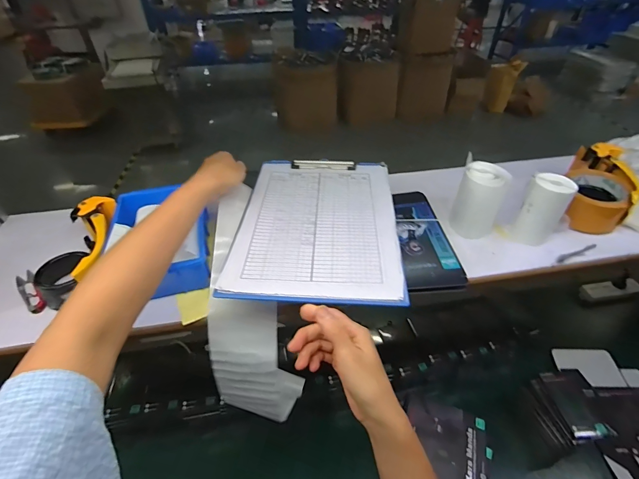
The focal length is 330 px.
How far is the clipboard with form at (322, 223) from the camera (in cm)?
48.8
